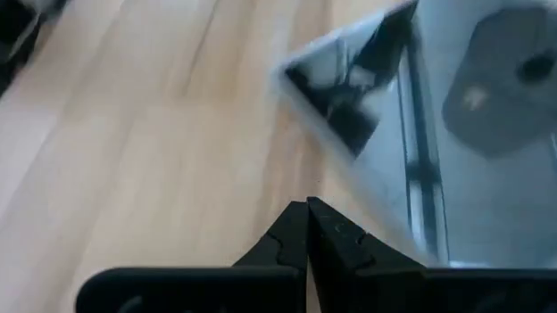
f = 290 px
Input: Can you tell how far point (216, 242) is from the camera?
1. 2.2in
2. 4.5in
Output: 2.
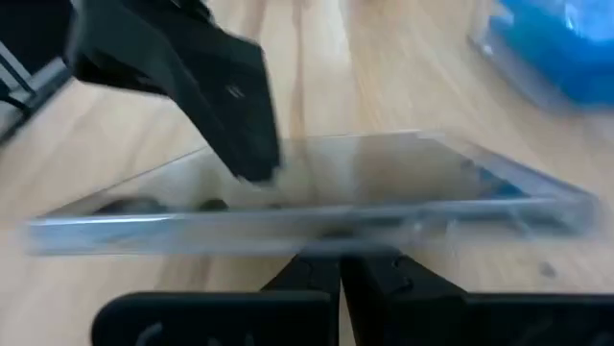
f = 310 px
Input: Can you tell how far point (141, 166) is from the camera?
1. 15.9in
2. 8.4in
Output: 2.
